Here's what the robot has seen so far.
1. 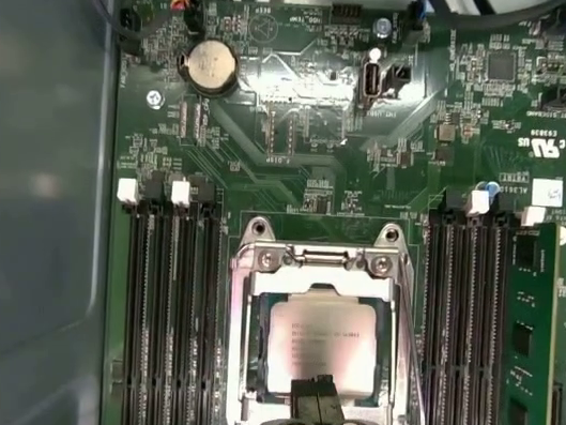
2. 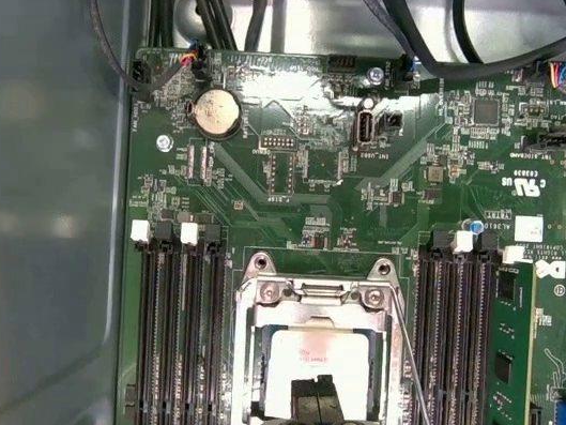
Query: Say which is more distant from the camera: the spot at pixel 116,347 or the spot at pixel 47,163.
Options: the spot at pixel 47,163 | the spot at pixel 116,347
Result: the spot at pixel 116,347
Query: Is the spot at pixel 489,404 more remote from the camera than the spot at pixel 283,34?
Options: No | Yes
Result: No
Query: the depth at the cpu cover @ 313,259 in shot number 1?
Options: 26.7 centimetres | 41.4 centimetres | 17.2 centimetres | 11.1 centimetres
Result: 17.2 centimetres
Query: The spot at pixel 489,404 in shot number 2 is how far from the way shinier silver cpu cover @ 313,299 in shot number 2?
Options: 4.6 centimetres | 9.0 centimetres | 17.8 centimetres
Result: 9.0 centimetres
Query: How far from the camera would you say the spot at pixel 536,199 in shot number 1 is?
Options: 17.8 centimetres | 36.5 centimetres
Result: 17.8 centimetres
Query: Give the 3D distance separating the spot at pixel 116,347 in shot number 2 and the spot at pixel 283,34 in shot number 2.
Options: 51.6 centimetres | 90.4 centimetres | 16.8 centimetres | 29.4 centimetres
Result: 16.8 centimetres
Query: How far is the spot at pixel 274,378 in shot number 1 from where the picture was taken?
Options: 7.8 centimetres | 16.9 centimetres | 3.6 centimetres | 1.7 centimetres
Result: 16.9 centimetres
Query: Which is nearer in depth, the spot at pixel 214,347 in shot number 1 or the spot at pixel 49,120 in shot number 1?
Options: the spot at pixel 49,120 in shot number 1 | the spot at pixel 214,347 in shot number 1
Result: the spot at pixel 49,120 in shot number 1
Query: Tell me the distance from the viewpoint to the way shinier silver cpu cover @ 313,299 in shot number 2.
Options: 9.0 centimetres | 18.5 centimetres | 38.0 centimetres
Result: 18.5 centimetres
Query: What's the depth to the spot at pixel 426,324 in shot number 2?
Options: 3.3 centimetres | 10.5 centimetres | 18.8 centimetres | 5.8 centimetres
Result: 18.8 centimetres
